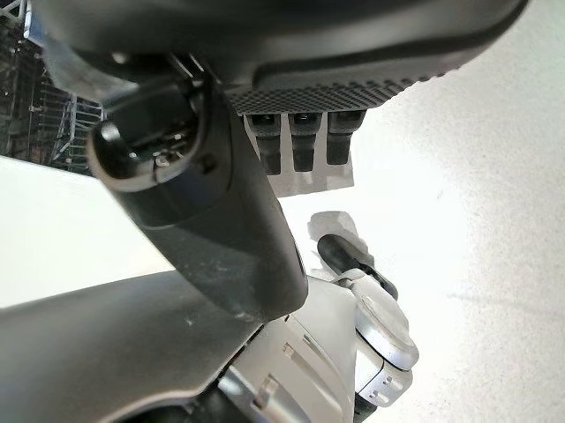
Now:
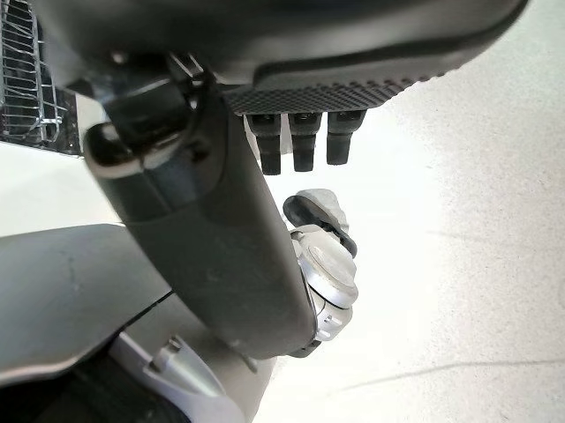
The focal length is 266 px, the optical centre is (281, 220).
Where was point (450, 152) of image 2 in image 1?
[500, 203]
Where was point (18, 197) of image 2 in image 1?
[74, 222]
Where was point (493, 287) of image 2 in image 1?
[548, 352]
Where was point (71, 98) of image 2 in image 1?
hidden
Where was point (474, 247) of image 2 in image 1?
[527, 306]
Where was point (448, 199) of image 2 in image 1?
[498, 251]
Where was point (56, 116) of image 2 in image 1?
hidden
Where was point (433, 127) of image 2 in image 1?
[481, 175]
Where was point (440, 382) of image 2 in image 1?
out of view
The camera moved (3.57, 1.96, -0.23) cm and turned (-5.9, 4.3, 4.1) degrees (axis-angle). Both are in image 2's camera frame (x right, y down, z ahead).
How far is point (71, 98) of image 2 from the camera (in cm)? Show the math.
In image 1: hidden, so can't triangulate
Estimated depth ≈ 52.7 cm
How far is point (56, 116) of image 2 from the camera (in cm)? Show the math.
In image 1: hidden, so can't triangulate
Estimated depth ≈ 49.8 cm
